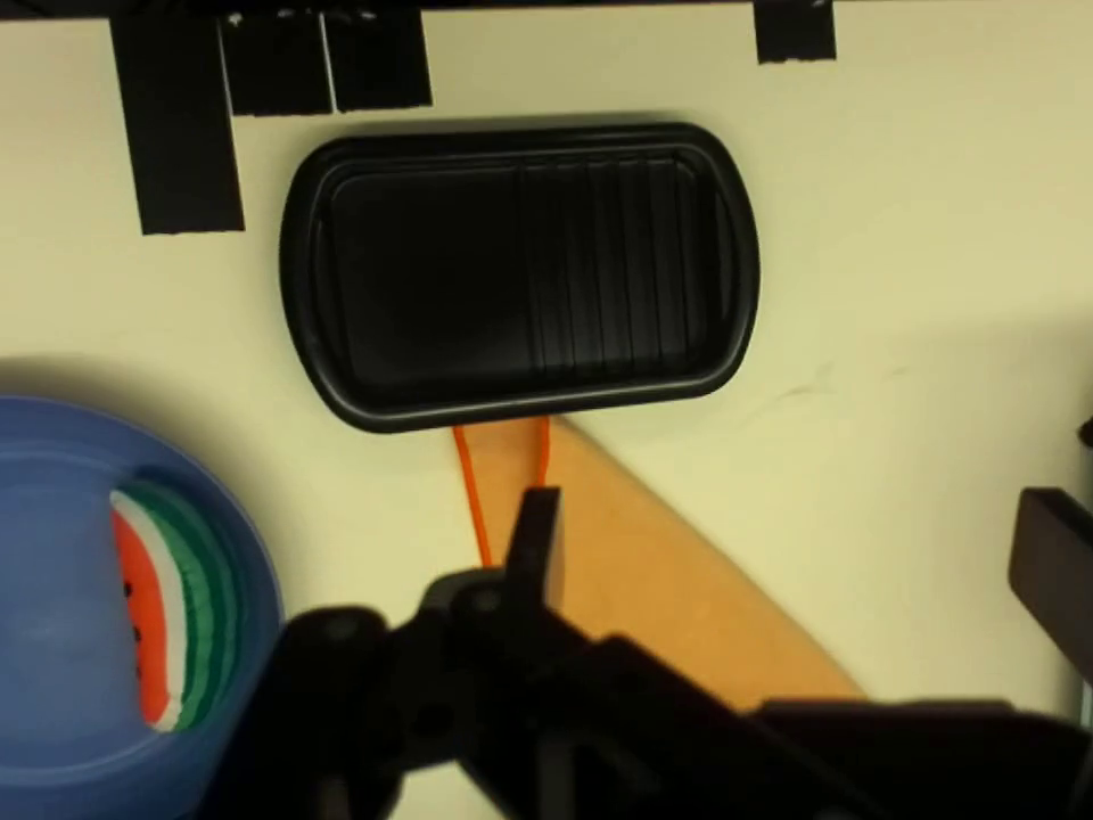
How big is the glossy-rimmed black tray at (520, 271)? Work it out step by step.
True size ≈ 26.1 cm
Edge pixels: (282, 289), (757, 266)
Apparent size = √((757 − 282)² + (289 − 266)²) = 476 px
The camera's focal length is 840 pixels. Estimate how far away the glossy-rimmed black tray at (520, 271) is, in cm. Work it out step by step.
Depth = focal length × true size ÷ apparent size = 840 × 26.1 ÷ 476 = 46.1 cm
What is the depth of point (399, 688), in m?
0.110
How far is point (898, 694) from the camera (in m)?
0.578
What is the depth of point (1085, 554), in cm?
13.4
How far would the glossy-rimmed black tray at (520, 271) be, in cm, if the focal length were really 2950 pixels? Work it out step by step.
Depth = focal length × true size ÷ apparent size = 2950 × 26.1 ÷ 476 = 161.8 cm
